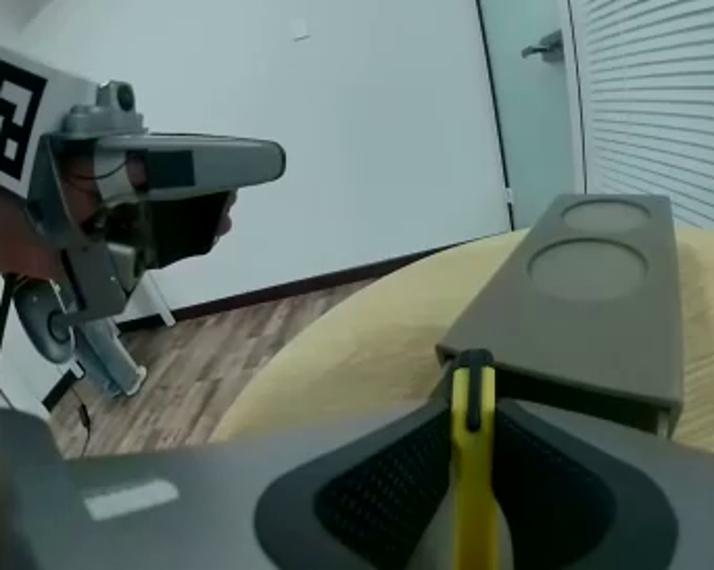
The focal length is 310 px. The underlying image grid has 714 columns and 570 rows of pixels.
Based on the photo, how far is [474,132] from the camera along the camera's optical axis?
1.480 meters

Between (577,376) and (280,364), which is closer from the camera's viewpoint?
(577,376)

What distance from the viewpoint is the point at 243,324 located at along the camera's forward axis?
6.849 ft

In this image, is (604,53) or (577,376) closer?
(577,376)

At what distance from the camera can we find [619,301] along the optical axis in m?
0.121

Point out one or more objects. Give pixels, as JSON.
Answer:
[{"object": "yellow utility knife", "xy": [470, 514]}]

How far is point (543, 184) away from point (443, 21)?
102.2 centimetres

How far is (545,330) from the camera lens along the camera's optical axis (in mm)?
129

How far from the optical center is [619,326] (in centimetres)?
11.0

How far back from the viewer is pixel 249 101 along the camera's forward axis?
65.08 inches

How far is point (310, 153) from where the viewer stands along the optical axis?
173.3 centimetres

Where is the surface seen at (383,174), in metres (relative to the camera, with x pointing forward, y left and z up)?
(1.709, -0.124, 0.613)

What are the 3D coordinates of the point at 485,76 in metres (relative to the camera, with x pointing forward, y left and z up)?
(1.317, -0.595, 1.084)

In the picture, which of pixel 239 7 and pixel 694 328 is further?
pixel 239 7

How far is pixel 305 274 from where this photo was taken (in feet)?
7.043

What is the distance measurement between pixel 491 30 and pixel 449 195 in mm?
906

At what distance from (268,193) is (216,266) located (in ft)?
2.281

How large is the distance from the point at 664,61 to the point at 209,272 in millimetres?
2544
